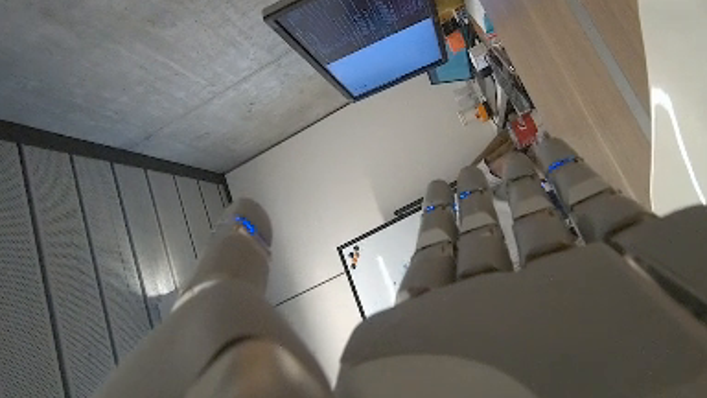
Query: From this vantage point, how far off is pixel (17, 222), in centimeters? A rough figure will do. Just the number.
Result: 147
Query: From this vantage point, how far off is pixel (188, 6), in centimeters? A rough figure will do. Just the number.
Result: 139
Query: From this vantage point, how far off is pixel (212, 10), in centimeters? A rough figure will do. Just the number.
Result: 144
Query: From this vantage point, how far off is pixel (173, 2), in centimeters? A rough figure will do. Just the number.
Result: 135
